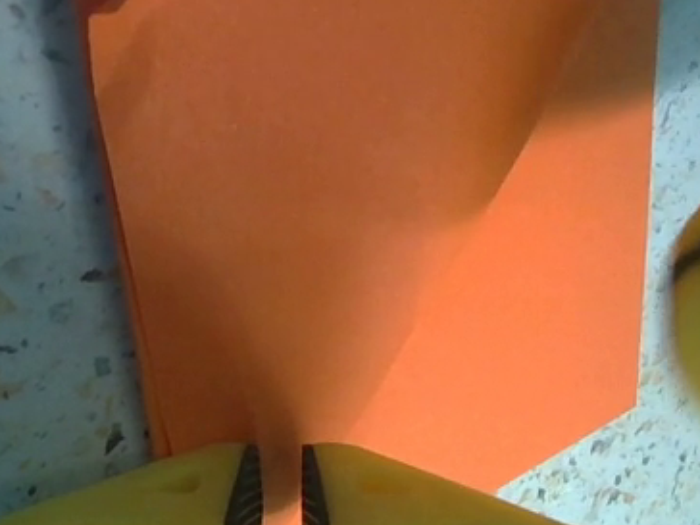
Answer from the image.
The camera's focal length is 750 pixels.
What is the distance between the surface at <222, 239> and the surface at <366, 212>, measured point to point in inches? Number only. 0.8
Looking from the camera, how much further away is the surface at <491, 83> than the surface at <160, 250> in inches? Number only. 0.8
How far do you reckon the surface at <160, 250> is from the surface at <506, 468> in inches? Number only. 3.0
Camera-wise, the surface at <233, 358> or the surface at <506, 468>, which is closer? surface at <233, 358>
